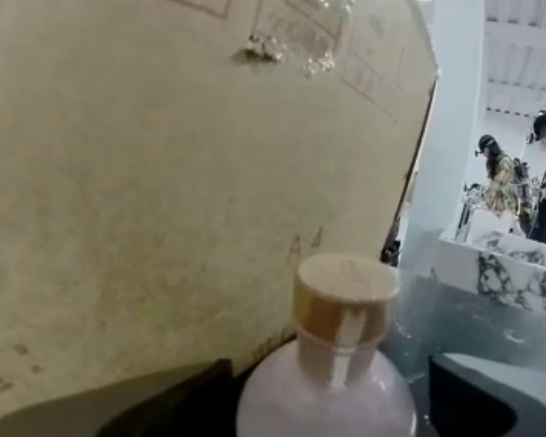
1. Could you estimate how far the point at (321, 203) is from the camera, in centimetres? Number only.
15.1
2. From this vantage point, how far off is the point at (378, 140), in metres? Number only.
0.181
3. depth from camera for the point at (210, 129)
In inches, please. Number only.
3.4
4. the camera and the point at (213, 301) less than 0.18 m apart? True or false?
true
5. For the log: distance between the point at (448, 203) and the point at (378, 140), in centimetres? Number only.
110.0
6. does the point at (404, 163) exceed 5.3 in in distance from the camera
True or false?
true
